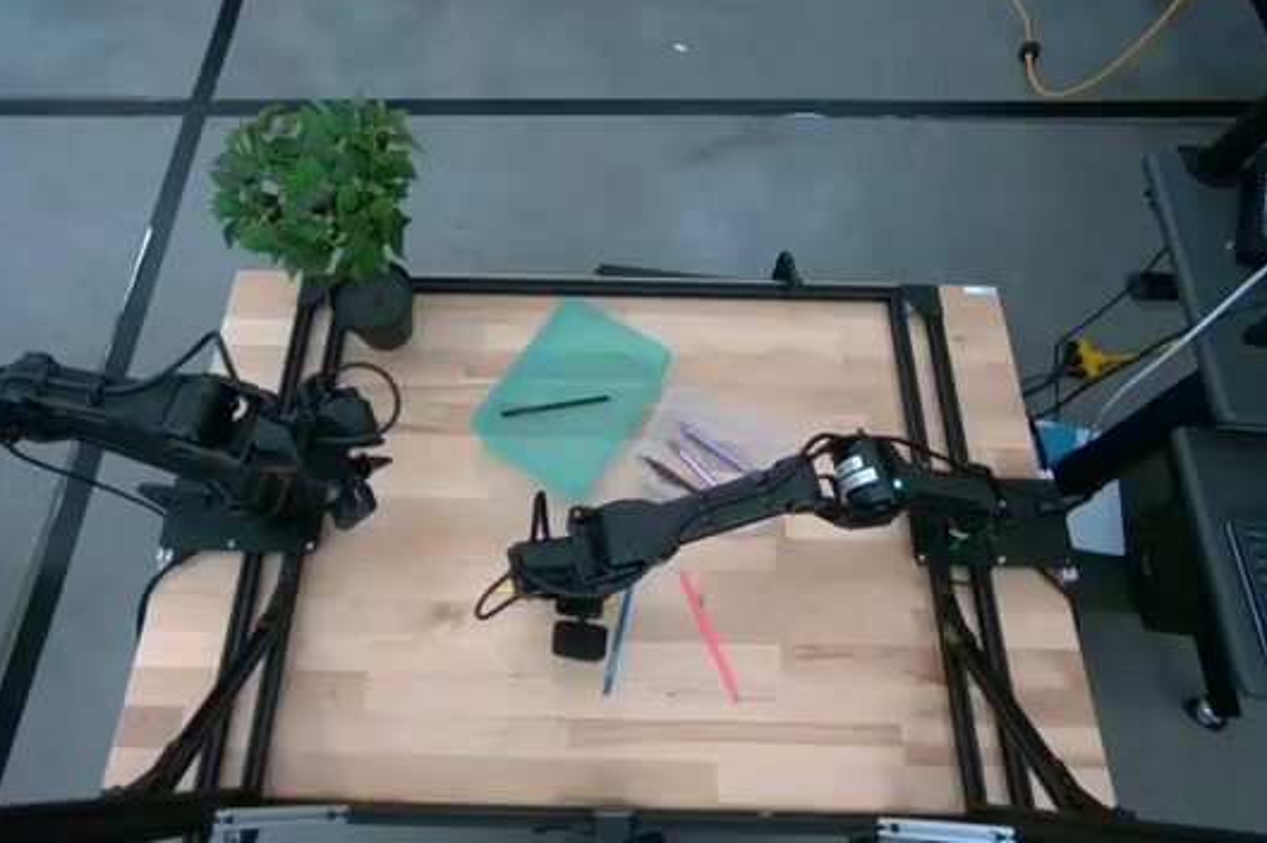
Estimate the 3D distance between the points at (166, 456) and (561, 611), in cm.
49.2
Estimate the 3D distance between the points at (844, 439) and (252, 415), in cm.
57.6
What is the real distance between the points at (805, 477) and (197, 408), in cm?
57.0
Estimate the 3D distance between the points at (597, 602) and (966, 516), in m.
0.448
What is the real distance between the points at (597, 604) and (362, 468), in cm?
32.1
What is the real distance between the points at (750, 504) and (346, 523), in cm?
43.4
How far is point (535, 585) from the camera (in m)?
0.803
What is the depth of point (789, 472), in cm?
71.8
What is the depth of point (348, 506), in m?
0.826
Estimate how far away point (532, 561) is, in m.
0.789
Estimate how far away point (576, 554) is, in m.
0.807
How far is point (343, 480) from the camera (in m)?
0.848
